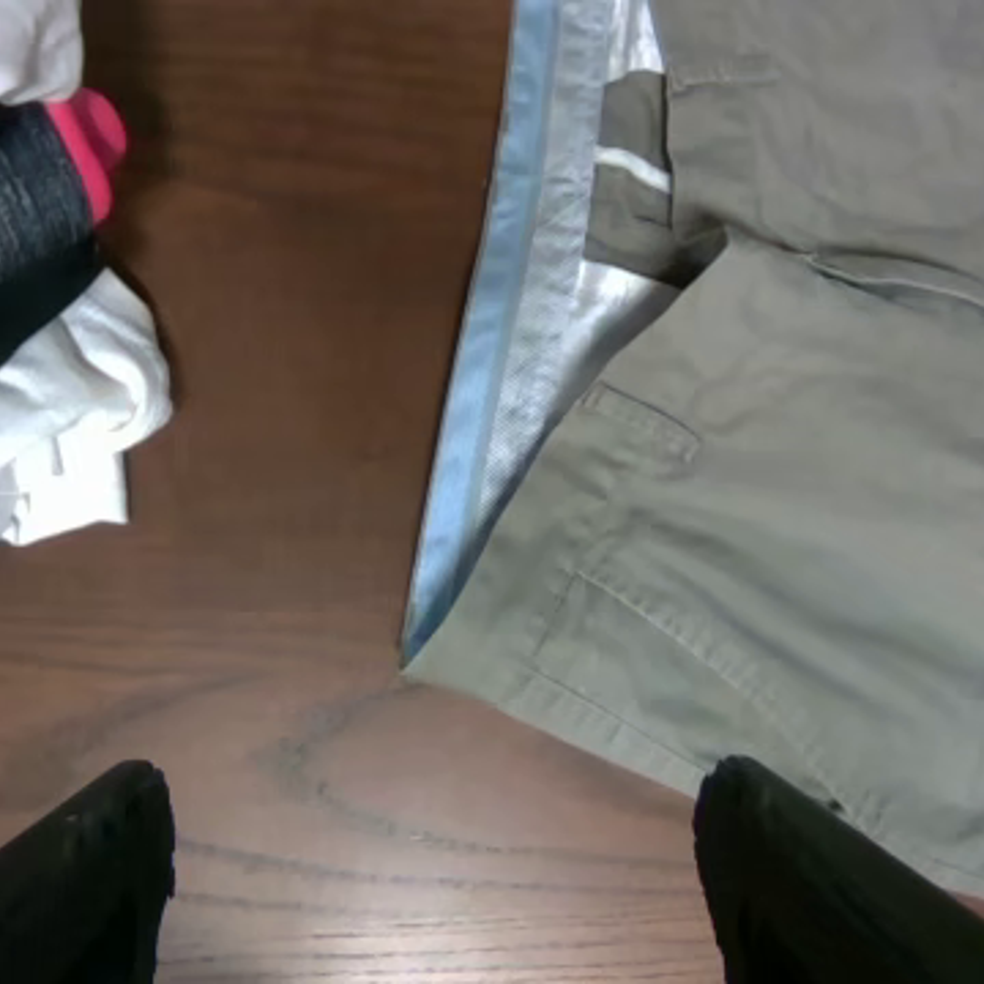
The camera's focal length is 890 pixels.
jaw tip to the cloth seen at (897, 548) distance (cm) = 33.1
